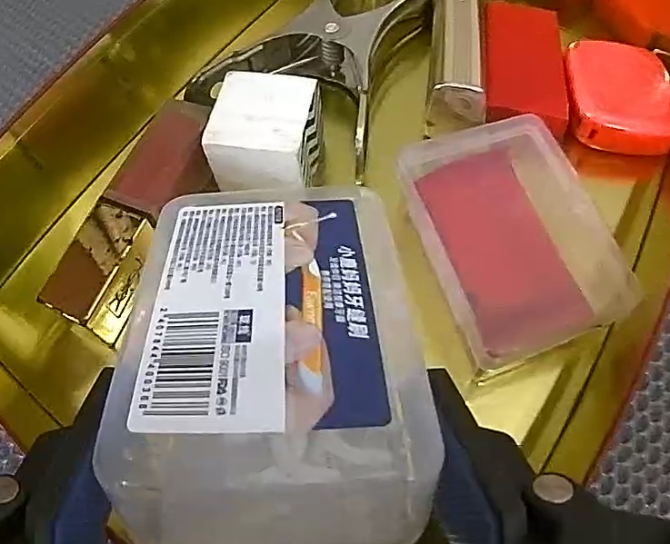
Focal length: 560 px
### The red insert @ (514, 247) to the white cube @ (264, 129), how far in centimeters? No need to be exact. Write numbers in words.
Eight centimetres

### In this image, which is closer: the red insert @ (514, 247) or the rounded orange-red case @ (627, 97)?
The red insert

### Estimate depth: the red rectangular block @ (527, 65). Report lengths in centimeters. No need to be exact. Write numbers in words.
Eighteen centimetres

